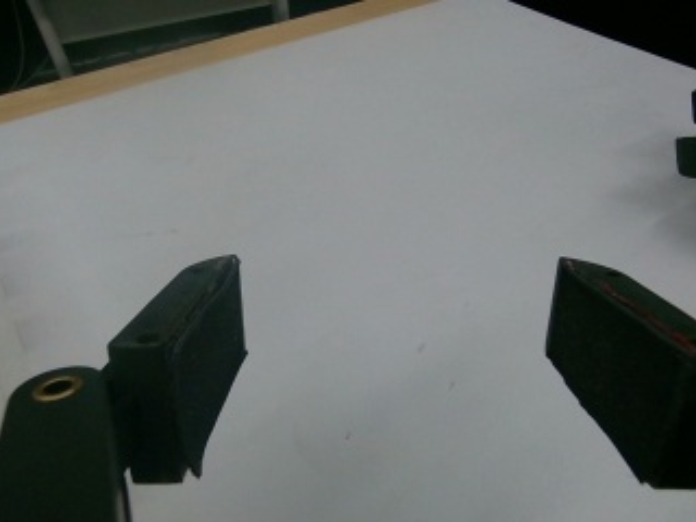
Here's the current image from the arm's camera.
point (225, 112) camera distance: 14 inches.
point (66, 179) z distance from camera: 12 inches.
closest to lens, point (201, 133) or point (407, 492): Point (407, 492).
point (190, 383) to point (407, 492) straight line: 5 inches.
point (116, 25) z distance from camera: 53 inches.
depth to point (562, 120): 14 inches.
